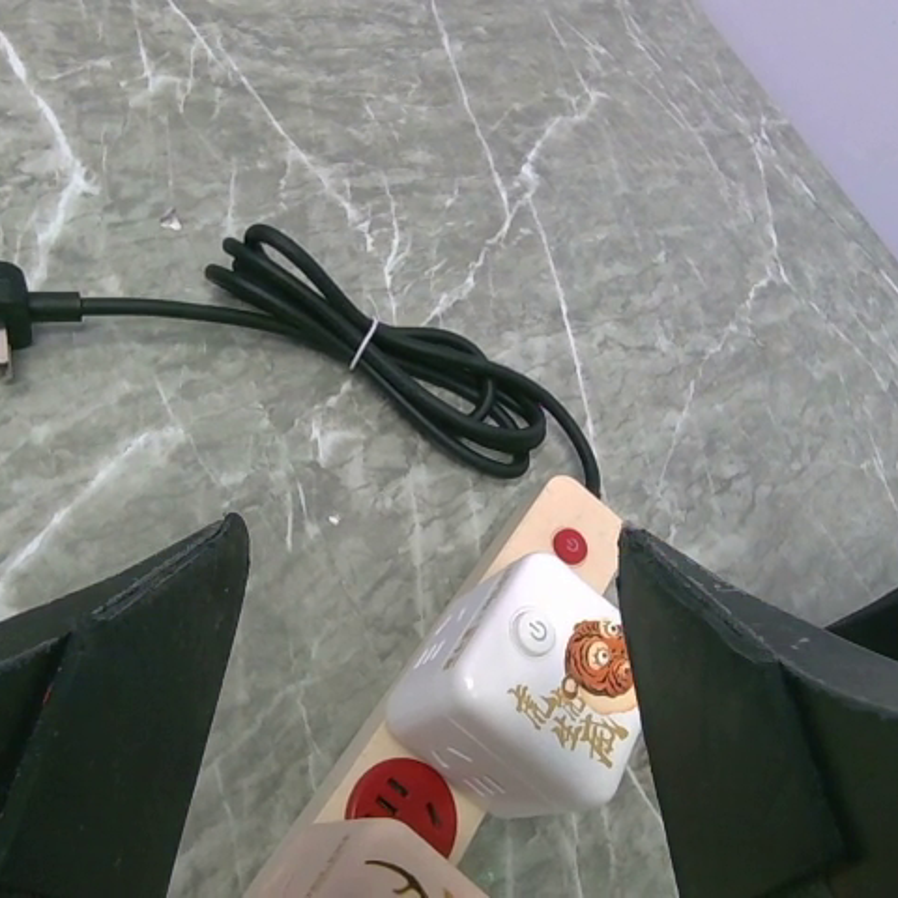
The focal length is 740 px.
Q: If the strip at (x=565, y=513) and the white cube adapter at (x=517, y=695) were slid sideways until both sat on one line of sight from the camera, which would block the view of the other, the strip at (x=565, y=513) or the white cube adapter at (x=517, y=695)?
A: The white cube adapter
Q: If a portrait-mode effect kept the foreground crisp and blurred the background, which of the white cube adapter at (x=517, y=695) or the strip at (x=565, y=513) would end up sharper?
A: The white cube adapter
